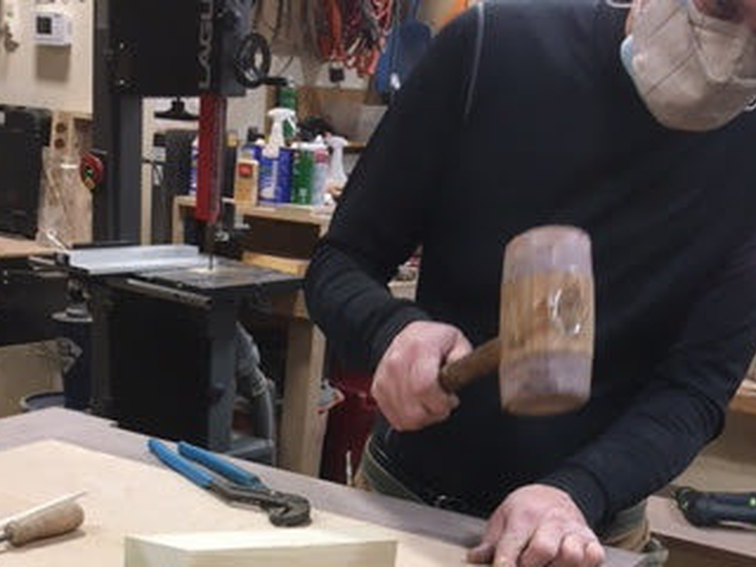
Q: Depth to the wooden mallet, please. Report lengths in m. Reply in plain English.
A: 1.16 m, roughly.
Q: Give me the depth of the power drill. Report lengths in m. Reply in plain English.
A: Looks like 2.16 m.
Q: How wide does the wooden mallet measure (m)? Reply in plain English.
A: roughly 0.08 m
